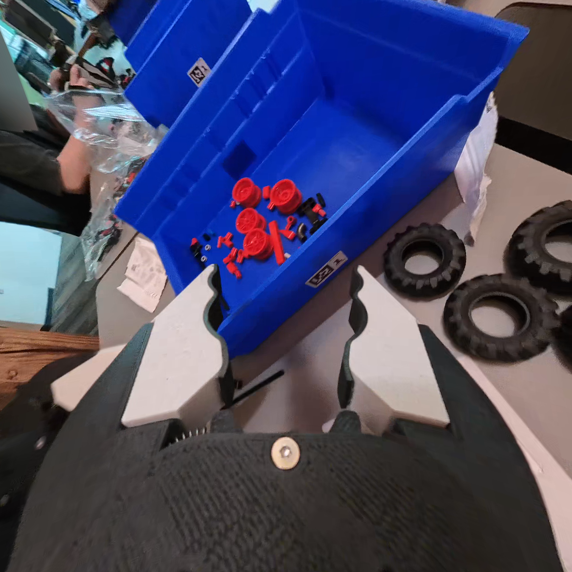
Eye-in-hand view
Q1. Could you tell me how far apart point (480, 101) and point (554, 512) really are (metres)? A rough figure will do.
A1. Approximately 0.23 m.

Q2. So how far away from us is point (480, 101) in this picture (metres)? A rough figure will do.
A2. Approximately 0.13 m.

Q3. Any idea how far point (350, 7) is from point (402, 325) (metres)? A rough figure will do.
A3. Approximately 0.25 m.

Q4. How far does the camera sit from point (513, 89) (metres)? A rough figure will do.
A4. Approximately 0.20 m.

